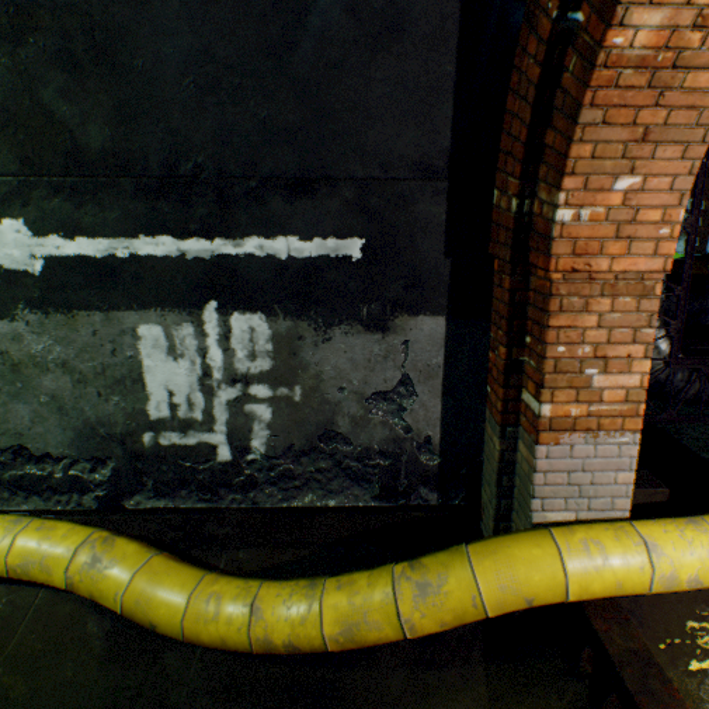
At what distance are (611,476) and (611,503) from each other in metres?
0.19

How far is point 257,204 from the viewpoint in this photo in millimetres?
3037

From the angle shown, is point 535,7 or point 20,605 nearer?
point 535,7

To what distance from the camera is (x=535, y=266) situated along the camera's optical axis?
2605 millimetres

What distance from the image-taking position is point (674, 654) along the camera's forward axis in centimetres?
292

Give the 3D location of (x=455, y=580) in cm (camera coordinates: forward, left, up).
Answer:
(264, -60, -131)

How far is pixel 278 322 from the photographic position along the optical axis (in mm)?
3324

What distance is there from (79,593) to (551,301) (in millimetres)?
3638

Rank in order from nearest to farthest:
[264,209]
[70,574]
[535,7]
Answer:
[535,7] < [264,209] < [70,574]

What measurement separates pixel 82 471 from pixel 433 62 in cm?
386

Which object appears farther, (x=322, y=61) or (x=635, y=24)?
(x=322, y=61)

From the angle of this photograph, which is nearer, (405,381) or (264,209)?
(264,209)

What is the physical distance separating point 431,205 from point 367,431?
5.78 feet

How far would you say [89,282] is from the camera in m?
3.29

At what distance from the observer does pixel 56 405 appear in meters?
3.60

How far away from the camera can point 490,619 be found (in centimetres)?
318

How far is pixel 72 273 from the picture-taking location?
10.8 ft

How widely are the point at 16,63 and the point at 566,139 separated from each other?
3.08 meters

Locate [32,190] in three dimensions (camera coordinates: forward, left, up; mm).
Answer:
(3070, 2100, 1092)

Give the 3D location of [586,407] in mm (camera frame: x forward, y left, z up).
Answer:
(2686, -1435, -323)

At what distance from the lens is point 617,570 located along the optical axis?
251cm

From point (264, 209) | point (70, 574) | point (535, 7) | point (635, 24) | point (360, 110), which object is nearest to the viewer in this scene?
point (635, 24)

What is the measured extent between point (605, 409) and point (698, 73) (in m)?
1.80
